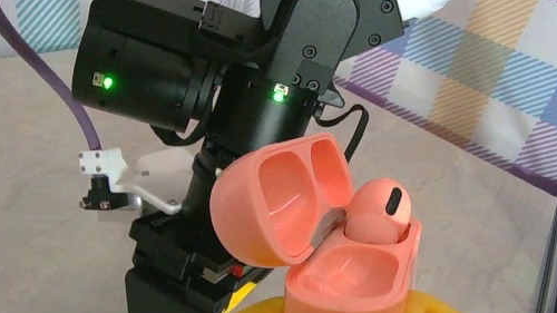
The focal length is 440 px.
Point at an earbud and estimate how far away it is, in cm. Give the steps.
Location: (379, 212)
Edge pixels: (348, 207), (410, 215)
Size in pixels = √((410 - 348)² + (215 - 207)²) = 63 px
Physical size ≈ 1.5 cm
Depth = focal length × physical size / size in pixels = 440 × 1.5 / 63 = 10.5 cm
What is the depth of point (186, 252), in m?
0.237
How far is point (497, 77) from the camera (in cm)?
74.2
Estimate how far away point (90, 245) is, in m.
0.366
